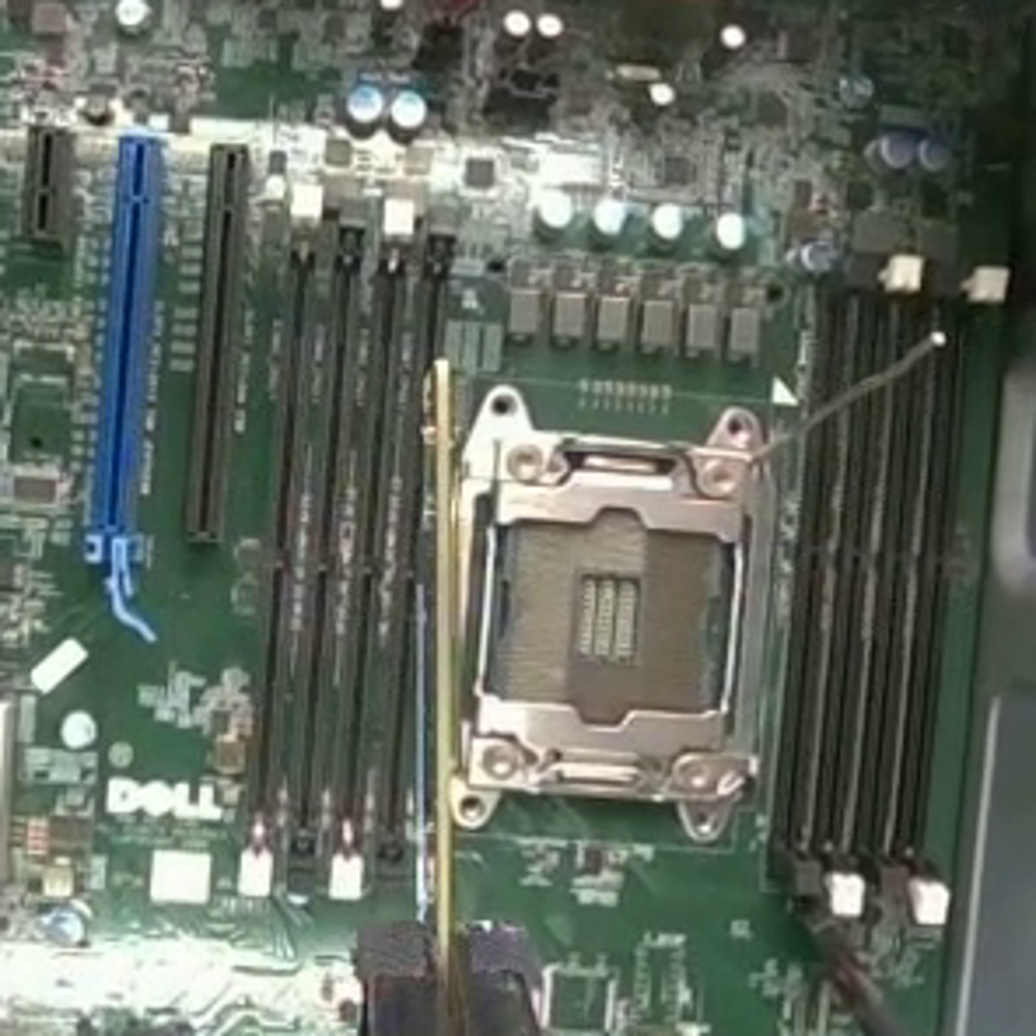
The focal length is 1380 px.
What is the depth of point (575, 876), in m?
0.328
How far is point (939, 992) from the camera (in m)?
0.335
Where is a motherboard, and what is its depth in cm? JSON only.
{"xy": [302, 285], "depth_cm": 31.7}
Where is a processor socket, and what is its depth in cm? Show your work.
Location: (621, 554)
Endpoints: (597, 797), (619, 440)
Span in pixels = √((619 − 597)² + (797 − 440)²) = 358 px
Real span ≈ 8.3 cm
Distance = focal length × real span / span in pixels = 1380 × 8.3 / 358 = 32.0 cm
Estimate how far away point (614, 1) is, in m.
0.322
